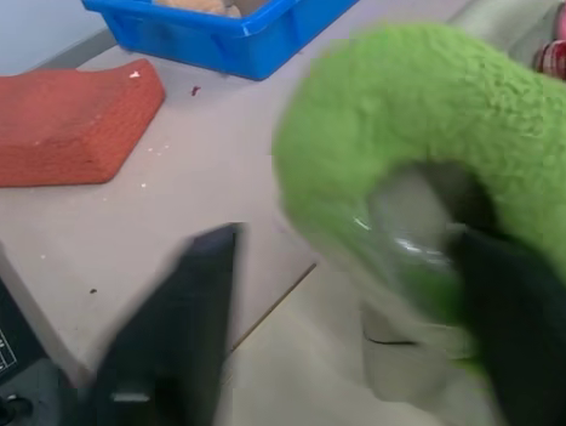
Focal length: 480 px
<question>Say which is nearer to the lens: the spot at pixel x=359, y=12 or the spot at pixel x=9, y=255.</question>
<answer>The spot at pixel x=9, y=255</answer>
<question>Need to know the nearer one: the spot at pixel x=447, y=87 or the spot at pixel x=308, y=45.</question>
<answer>The spot at pixel x=447, y=87</answer>
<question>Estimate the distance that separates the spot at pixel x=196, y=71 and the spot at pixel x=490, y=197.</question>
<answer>Approx. 42.2cm</answer>
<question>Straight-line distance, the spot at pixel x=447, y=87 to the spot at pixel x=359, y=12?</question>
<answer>Approx. 43.3cm</answer>
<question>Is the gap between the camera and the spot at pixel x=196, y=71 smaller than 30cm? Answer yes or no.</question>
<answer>No</answer>
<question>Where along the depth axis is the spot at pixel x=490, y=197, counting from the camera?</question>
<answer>Approx. 9.4cm</answer>
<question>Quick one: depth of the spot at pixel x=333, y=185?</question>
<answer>Approx. 9.0cm</answer>
